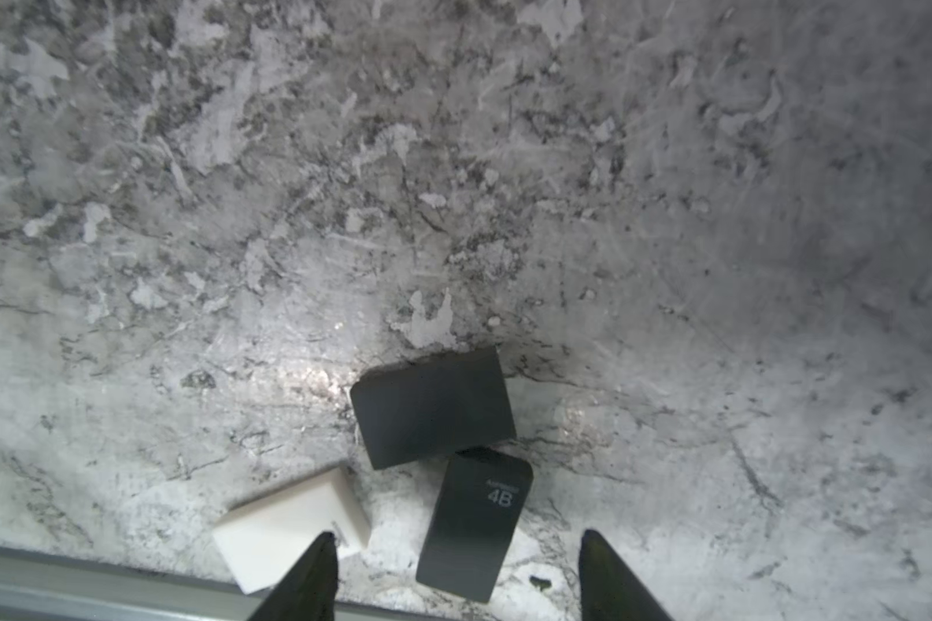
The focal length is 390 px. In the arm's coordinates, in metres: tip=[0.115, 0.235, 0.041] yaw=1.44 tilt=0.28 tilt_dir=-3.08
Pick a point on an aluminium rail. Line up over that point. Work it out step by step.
Aluminium rail: at (99, 601)
Spot straight below the gripper: (466, 502)
Error right in the picture: about -0.136 m
Error up in the picture: about -0.049 m
Picture right, in the arm's axes = (cos(yaw), sin(yaw)) = (cos(1.44), sin(1.44)) = (0.130, 0.991)
Picture up, in the arm's axes = (-sin(yaw), cos(yaw)) = (-0.991, 0.130)
Move = error right * picture right + error up * picture up = -0.136 * (0.130, 0.991) + (-0.049) * (-0.991, 0.130) = (0.031, -0.141) m
Goal = tip + move = (0.115, 0.235) + (0.031, -0.141) = (0.146, 0.094) m
Length of the move = sqrt(0.031^2 + (-0.141)^2) = 0.144 m
Lined up before the move (within 0.02 m)? 0.144 >= 0.02, so no
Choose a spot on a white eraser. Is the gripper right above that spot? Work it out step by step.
White eraser: at (285, 541)
Spot straight below the gripper: (466, 502)
Error right in the picture: about -0.057 m
Error up in the picture: about -0.016 m
Picture right, in the arm's axes = (cos(yaw), sin(yaw)) = (cos(1.44), sin(1.44)) = (0.130, 0.991)
Picture up, in the arm's axes = (-sin(yaw), cos(yaw)) = (-0.991, 0.130)
Move = error right * picture right + error up * picture up = -0.057 * (0.130, 0.991) + (-0.016) * (-0.991, 0.130) = (0.008, -0.059) m
Goal = tip + move = (0.115, 0.235) + (0.008, -0.059) = (0.123, 0.176) m
Length of the move = sqrt(0.008^2 + (-0.059)^2) = 0.060 m
Lined up (within 0.02 m)? 0.060 >= 0.02, so no
